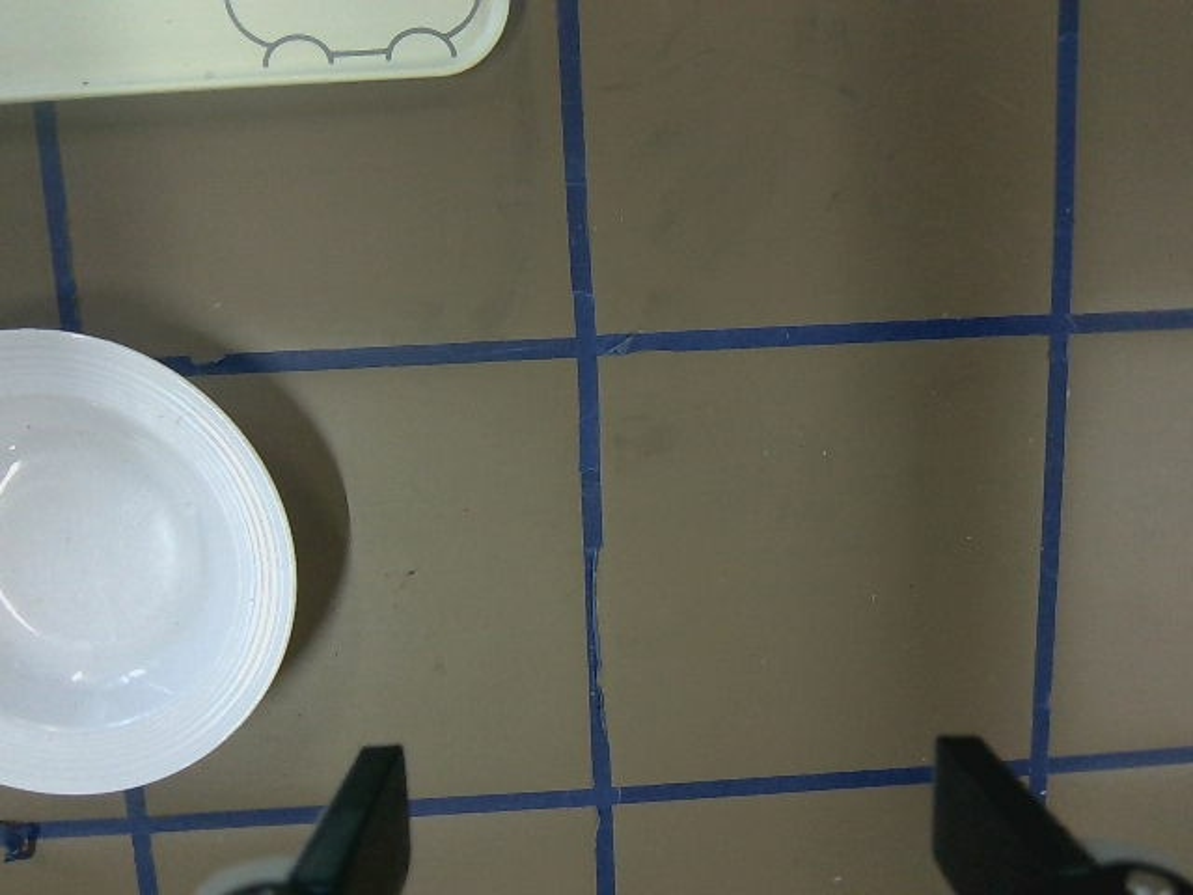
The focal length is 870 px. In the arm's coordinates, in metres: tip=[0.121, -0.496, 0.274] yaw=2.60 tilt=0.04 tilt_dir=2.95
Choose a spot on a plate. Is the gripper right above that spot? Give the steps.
Plate: pixel (146, 549)
Spot straight below the gripper: (602, 509)
Error right in the image ≈ -0.225 m
Error up in the image ≈ -0.013 m
Image right, in the arm's axes = (cos(yaw), sin(yaw)) = (cos(2.60), sin(2.60)) = (-0.857, 0.516)
Image up, in the arm's axes = (-sin(yaw), cos(yaw)) = (-0.516, -0.857)
Move = error right × image right + error up × image up = -0.225 × (-0.857, 0.516) + (-0.013) × (-0.516, -0.857) = (0.200, -0.105) m
New position = tip + move = (0.121, -0.496) + (0.200, -0.105) = (0.321, -0.601) m
Distance to move = √(0.200² + (-0.105)²) = 0.226 m
Lined up (within 0.02 m)? 0.226 ≥ 0.02, so no
